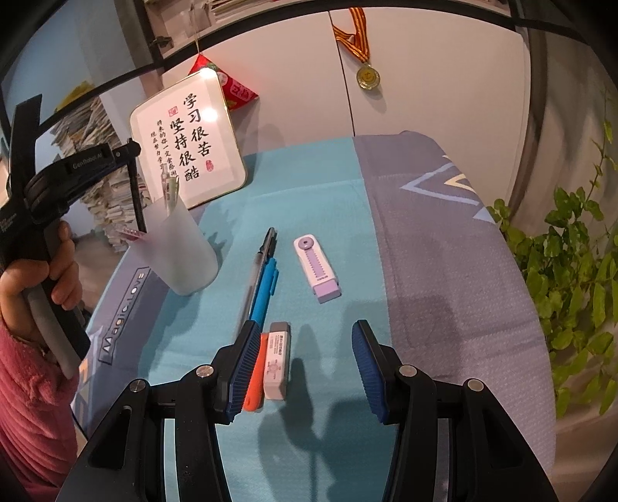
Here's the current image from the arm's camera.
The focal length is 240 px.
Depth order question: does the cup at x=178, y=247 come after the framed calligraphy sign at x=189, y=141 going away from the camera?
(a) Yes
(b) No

b

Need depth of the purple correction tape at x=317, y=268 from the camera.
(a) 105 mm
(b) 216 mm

b

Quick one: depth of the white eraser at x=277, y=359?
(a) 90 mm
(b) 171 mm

b

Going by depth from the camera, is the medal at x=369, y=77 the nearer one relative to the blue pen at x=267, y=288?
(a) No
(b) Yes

a

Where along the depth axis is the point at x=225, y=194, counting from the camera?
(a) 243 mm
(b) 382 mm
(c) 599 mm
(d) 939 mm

b

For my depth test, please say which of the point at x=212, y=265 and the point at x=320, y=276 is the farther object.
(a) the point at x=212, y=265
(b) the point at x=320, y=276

a

